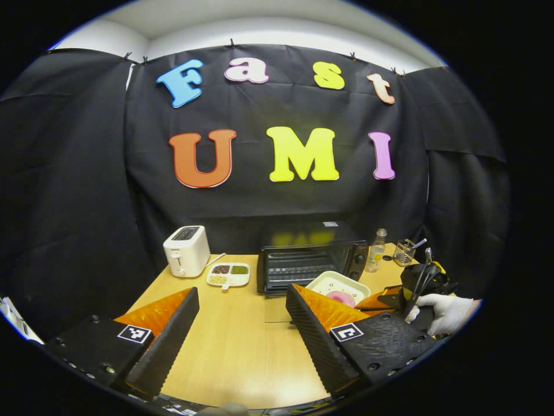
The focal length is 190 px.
Which is the far one, pixel (161, 335) or pixel (304, 323)?
Pixel (304, 323).
How far is pixel (298, 267) located from pixel (371, 193)? (in cm)
About 57.4 cm.
Between pixel (308, 194) and pixel (304, 323), what's the distance? (in cm)
About 75.9 cm.
camera to pixel (371, 193) distance pls
(in cm)
About 84.9 cm.
Need the farther of pixel (308, 194) and pixel (298, 267) from the camera.
Pixel (308, 194).
